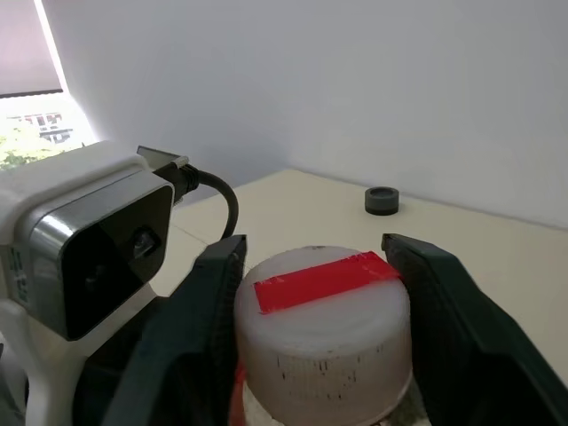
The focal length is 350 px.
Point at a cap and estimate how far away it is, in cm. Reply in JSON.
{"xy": [324, 341], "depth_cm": 6.8}
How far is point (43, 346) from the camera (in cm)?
9.5
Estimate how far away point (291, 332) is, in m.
0.070
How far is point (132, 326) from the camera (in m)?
0.117
